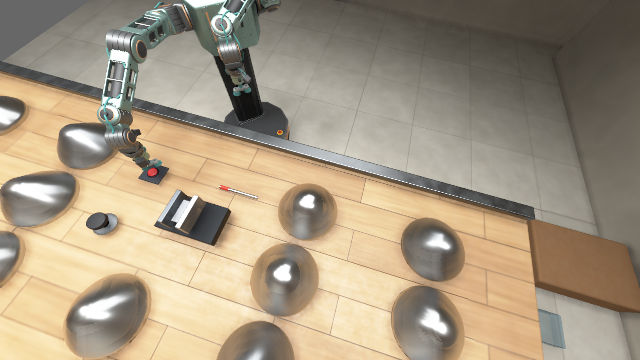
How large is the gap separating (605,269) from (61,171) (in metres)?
3.308

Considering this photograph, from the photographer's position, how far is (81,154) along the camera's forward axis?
101.2 cm

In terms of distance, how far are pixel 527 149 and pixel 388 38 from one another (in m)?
2.104

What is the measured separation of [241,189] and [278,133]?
102.0cm

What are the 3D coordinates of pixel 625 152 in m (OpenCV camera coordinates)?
(2.560, -0.230, 1.936)

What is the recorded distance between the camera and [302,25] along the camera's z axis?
3.113m

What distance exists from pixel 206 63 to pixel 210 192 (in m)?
2.331

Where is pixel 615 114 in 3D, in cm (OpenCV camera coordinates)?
(267.9, -59.4, 209.5)

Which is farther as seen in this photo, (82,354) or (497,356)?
(497,356)

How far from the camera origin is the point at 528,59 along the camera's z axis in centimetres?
301.0

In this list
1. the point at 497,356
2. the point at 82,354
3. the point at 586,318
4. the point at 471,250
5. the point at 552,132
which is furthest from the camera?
the point at 552,132

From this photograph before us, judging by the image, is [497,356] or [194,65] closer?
[497,356]

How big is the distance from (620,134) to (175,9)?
11.244 feet

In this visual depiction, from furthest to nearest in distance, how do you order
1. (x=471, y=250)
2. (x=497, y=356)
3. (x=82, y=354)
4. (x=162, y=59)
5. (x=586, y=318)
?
(x=162, y=59)
(x=586, y=318)
(x=471, y=250)
(x=497, y=356)
(x=82, y=354)

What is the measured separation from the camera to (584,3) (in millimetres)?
2719

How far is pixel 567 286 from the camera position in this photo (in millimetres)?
1589

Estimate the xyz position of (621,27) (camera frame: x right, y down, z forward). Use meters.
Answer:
(2.952, -1.493, 2.262)

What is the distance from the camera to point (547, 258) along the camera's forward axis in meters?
1.669

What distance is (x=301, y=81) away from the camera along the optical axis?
2.628m

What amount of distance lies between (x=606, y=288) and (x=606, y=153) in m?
1.251

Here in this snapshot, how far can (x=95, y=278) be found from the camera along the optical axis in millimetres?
856

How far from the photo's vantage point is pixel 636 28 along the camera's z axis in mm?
2125

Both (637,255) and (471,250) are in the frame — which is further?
(637,255)
